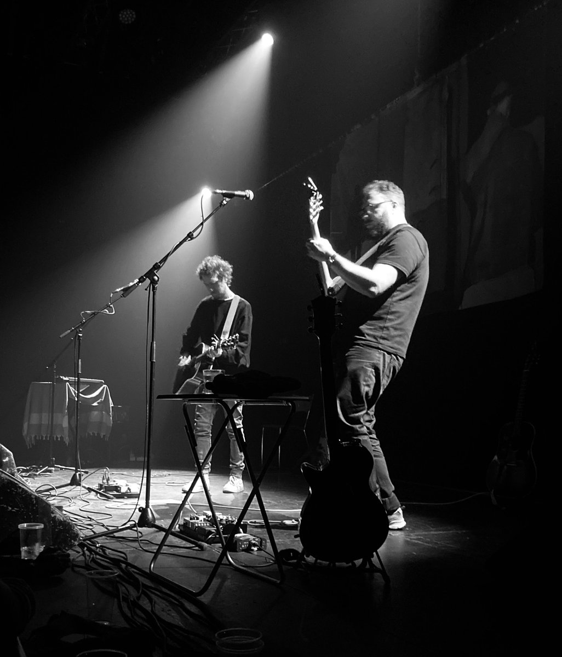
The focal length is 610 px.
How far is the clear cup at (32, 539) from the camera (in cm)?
244.5
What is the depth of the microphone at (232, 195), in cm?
371.5
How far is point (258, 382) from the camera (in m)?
2.23
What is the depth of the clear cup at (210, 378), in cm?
405.9
